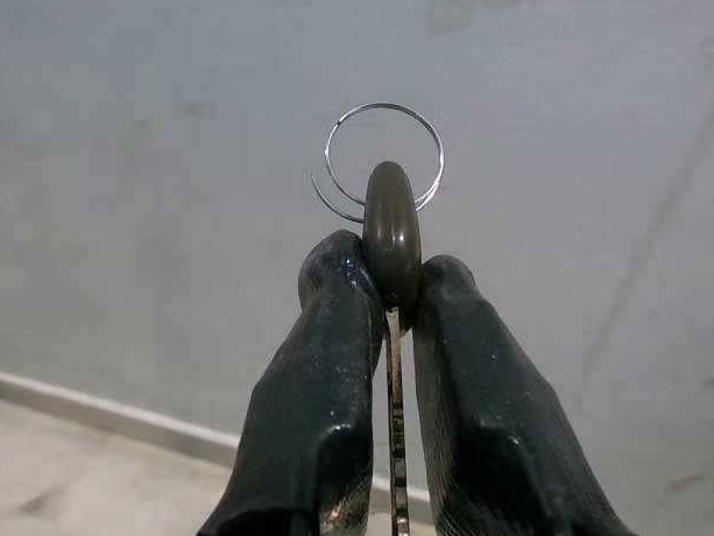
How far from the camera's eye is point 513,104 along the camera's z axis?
0.43 m

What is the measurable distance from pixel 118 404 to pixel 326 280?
0.98 m

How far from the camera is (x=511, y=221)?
49.0cm

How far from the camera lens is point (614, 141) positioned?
42.4cm

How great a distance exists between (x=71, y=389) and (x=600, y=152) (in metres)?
0.99

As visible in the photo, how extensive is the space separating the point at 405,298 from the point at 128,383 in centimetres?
90.4

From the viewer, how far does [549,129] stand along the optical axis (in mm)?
433

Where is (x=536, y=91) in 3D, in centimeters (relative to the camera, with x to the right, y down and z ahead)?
(16.0, -15.7, 41.8)

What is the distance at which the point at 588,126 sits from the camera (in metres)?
0.42

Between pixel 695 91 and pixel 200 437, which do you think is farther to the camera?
pixel 200 437

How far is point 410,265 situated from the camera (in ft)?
0.29

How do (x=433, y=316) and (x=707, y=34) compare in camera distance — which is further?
(x=707, y=34)

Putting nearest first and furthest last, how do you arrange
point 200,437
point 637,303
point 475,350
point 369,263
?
point 475,350, point 369,263, point 637,303, point 200,437

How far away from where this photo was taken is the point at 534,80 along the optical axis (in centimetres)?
41.3

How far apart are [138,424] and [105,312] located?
0.27 m

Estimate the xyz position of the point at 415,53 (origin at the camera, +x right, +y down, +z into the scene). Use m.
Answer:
(0.052, -0.193, 0.421)

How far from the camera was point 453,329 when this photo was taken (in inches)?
2.80

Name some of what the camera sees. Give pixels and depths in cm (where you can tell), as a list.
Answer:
- thin wire ring (381, 160)
- key (391, 227): 9.1 cm
